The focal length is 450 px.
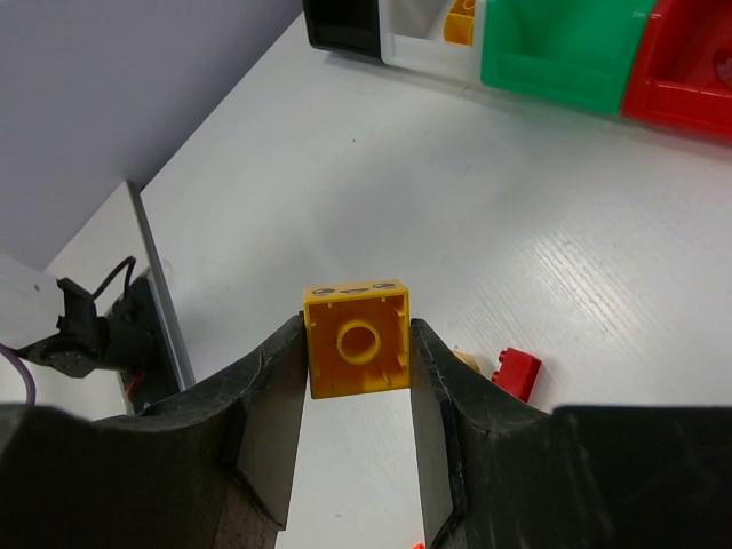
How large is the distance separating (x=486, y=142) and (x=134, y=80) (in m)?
0.502

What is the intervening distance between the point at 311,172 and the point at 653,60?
0.340 metres

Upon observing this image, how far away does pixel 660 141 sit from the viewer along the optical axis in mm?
336

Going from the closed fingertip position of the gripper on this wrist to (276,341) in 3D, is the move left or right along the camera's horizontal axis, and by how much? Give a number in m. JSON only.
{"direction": "left", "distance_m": 0.021}

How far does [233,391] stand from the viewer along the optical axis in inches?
3.36

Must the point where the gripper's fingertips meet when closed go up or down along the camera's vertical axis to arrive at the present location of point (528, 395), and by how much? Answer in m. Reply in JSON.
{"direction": "down", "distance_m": 0.071}

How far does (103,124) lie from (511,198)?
58.7 centimetres

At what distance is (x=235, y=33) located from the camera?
2.068 ft

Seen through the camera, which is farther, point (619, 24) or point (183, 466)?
point (619, 24)

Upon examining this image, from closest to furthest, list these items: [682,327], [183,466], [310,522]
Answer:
[183,466]
[682,327]
[310,522]

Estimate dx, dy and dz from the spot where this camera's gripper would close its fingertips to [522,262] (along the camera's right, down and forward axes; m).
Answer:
(0.125, -0.026, 0.217)

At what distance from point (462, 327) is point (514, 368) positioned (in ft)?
0.224

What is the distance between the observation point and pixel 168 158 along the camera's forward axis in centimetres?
72.4

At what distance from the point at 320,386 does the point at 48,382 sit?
0.753 m

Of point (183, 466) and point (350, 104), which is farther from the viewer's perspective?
point (350, 104)

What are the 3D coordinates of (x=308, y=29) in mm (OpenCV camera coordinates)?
(-78, -282, 517)

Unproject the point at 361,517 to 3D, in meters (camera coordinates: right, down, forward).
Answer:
(-0.011, 0.207, 0.376)

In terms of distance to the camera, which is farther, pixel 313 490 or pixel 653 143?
pixel 313 490

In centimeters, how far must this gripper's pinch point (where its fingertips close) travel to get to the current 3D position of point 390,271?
27.9

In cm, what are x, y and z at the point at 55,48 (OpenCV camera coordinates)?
(-39.5, -27.6, 54.8)

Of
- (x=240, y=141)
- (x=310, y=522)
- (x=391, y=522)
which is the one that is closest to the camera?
(x=391, y=522)

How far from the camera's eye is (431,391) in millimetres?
87

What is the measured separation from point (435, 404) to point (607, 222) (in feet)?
1.034

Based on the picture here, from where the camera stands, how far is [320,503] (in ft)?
1.310

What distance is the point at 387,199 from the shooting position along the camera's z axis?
1.483ft

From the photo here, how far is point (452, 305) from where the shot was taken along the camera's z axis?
1.269 ft

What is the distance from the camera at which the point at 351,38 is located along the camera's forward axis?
0.481 meters
